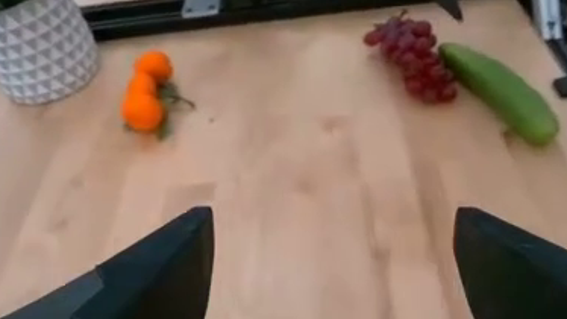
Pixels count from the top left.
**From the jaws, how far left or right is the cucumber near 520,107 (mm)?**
Right by 209 millimeters

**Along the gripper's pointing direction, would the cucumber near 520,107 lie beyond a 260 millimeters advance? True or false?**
True

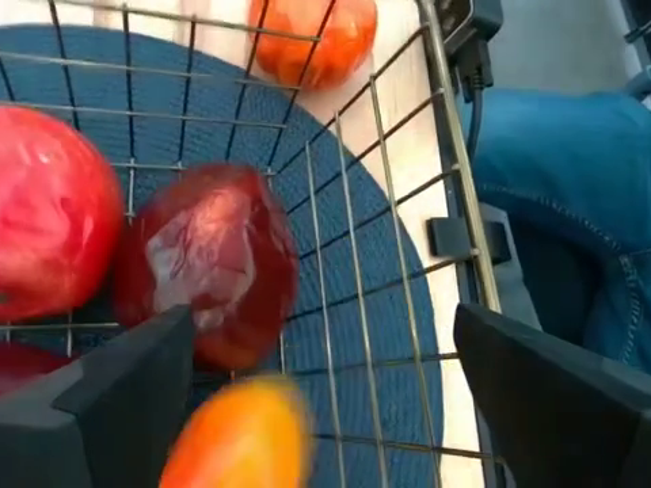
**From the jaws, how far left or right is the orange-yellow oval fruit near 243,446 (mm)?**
Left by 23 millimeters

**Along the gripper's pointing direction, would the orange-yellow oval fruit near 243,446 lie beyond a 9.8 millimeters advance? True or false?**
True

